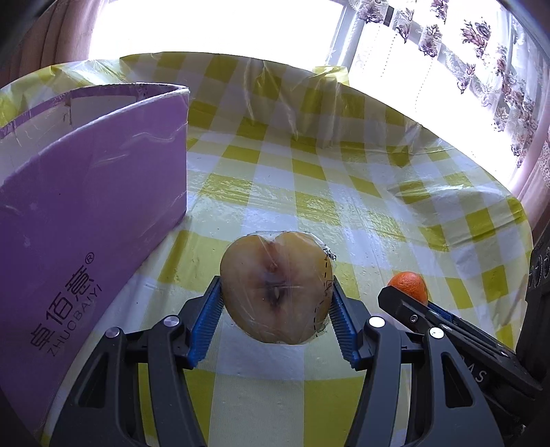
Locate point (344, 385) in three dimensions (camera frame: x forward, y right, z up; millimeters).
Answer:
(113, 48, -111)

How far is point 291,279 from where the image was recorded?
0.337ft

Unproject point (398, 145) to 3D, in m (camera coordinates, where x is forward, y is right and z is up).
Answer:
(0.416, 0.291, 0.196)

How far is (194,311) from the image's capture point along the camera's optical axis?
0.08 metres

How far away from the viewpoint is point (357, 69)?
40.2cm

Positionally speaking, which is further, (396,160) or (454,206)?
(396,160)

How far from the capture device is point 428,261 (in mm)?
246

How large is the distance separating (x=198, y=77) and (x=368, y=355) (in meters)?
0.49

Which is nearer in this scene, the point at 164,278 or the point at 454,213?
the point at 164,278

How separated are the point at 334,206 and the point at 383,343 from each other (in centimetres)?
23.4

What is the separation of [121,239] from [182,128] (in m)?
0.09

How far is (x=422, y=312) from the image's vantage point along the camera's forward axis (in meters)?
0.11

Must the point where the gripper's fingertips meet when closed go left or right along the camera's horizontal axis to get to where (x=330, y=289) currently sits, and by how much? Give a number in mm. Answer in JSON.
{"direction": "right", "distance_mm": 27}

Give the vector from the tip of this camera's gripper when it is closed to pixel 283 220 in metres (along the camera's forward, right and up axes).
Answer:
(0.100, 0.008, 0.043)

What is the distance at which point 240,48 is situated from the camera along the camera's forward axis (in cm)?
34.6

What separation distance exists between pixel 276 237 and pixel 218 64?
1.362ft

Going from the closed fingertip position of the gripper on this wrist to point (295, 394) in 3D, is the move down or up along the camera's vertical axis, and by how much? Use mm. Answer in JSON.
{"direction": "down", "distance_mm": 72}

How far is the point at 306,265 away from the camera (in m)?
0.10

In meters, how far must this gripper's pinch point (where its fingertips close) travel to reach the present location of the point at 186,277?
0.07

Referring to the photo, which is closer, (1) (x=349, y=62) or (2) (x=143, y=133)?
(2) (x=143, y=133)

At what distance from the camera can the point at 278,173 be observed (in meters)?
0.31

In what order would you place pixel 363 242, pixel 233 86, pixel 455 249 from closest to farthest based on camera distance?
pixel 363 242
pixel 455 249
pixel 233 86

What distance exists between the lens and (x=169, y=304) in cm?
13.0

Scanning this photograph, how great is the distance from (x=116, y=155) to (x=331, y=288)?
0.421 feet

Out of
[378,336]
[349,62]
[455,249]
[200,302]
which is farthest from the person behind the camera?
[349,62]

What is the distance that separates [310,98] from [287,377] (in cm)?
45.7

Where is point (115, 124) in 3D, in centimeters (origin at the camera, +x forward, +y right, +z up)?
(6.7, -7.4, 4.8)
